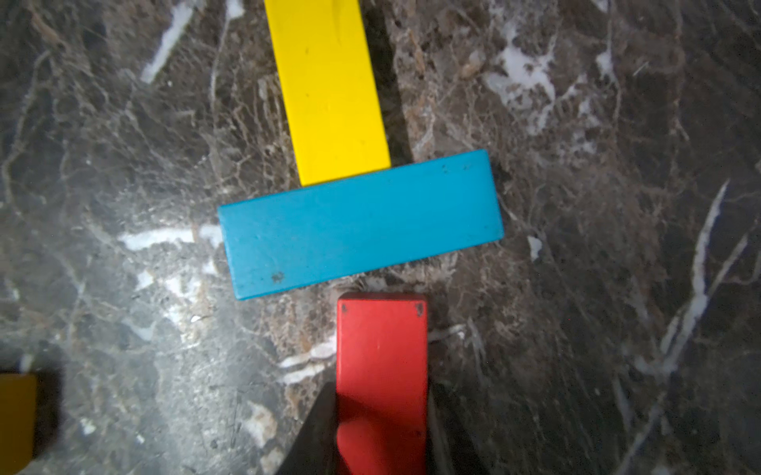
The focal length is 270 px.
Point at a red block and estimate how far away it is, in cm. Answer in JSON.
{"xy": [381, 361], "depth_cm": 8.5}
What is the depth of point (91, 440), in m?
0.094
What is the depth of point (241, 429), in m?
0.098
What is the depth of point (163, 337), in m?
0.096
